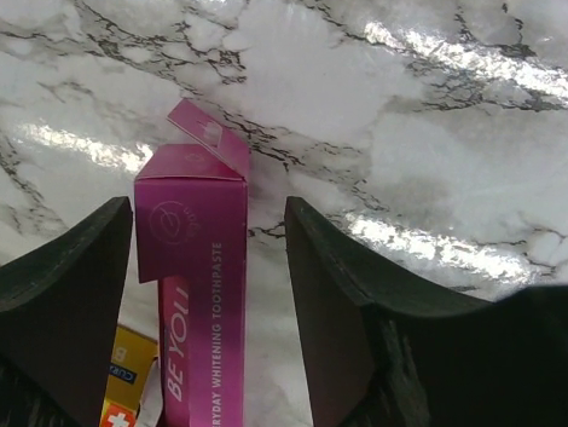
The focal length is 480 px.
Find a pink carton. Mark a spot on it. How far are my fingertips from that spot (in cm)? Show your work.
Where the fingertips would meet: at (206, 209), depth ≈ 14.9 cm
Pink carton: at (191, 185), depth ≈ 13.2 cm
Ahead = object depth - fingertip depth = 13.2 - 14.9 = -1.7 cm
Right of the fingertips ≈ -0.3 cm
Down from the fingertips ≈ -0.9 cm
Total distance = √(ahead² + right² + down²) = √((-1.7)² + (-0.3)² + (-0.9)²) = 1.9 cm
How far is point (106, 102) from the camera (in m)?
0.167
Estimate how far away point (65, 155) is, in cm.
17.3
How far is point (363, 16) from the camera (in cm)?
15.3
